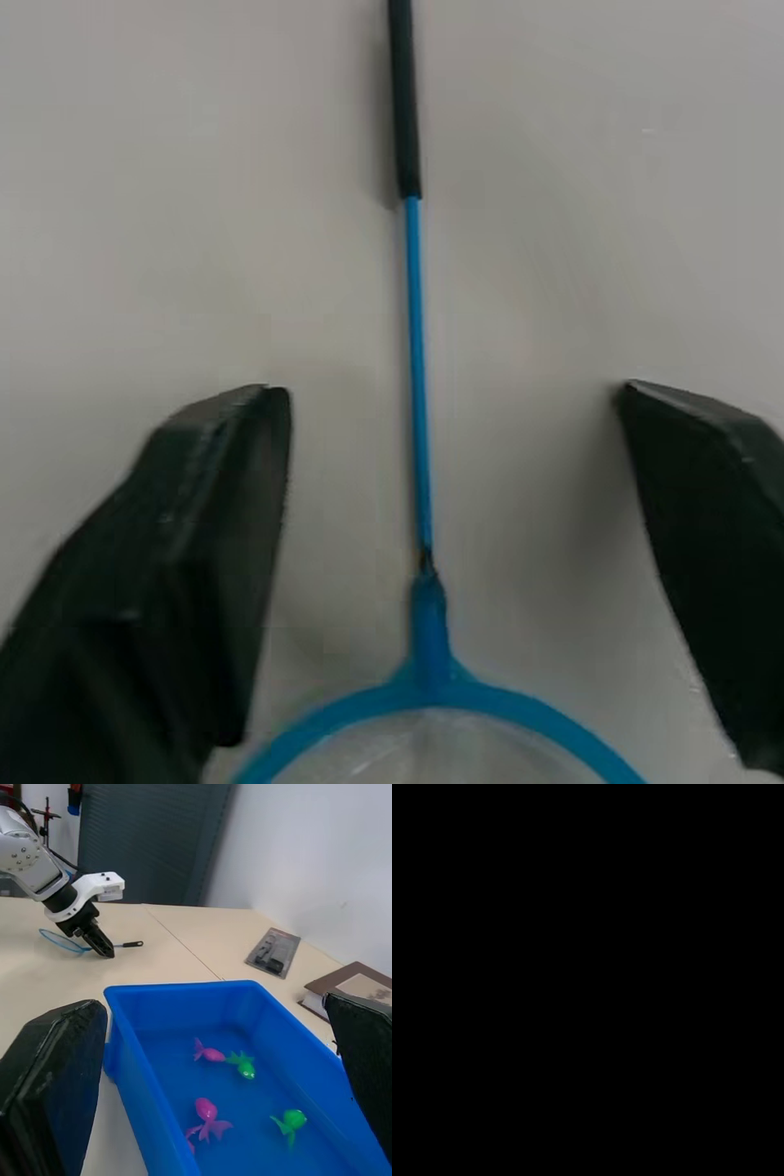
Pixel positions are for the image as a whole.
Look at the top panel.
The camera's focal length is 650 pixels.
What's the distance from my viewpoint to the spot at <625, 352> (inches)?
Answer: 3.9 inches
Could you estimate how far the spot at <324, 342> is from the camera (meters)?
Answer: 0.100 meters
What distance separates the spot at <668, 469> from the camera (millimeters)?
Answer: 79 millimeters
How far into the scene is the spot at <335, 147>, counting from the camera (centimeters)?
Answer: 10.0 centimeters
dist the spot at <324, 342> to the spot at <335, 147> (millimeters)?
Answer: 30 millimeters
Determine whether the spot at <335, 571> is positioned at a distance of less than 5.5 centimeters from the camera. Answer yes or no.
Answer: No
